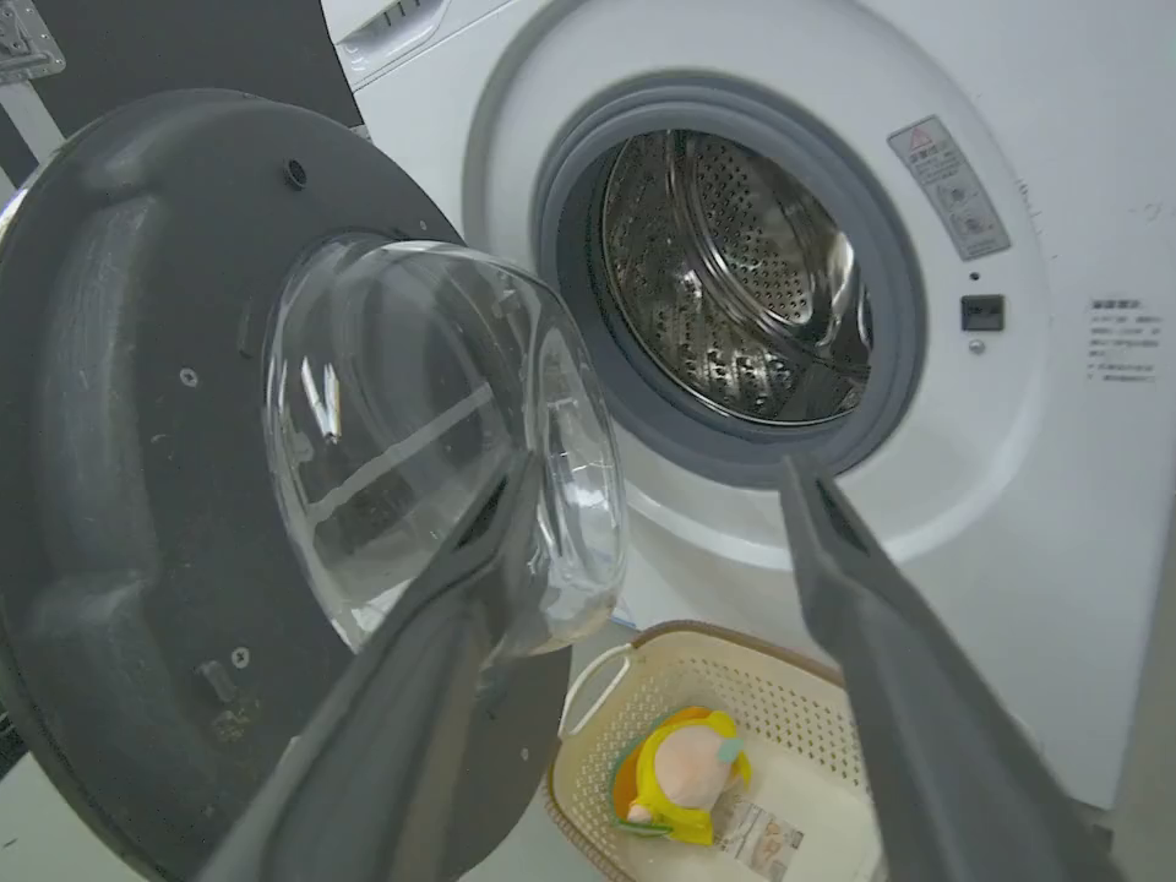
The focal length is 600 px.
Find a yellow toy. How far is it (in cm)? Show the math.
Pixel: (686, 763)
Edge pixels: (646, 835), (721, 713)
Apparent size = sqrt((721 - 646)^2 + (835 - 713)^2) = 143 px
True size: about 12.7 cm
Depth = focal length * true size / apparent size = 600 * 12.7 / 143 = 53.3 cm
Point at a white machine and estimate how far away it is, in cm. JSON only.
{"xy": [849, 203], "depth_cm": 34.8}
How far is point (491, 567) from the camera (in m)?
0.089
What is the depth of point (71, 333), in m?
0.204
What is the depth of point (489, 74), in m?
0.436
